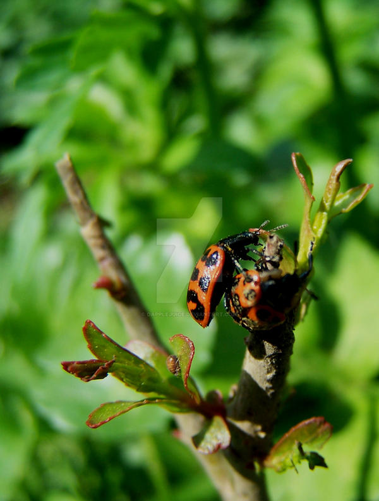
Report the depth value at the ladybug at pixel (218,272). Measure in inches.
2.4 in
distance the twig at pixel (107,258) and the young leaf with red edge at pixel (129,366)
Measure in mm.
14 mm
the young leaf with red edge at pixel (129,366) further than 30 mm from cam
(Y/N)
Y
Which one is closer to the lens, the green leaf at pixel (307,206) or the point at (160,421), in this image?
The green leaf at pixel (307,206)
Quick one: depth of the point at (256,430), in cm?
5.5 cm
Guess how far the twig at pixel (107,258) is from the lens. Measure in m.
0.062 m
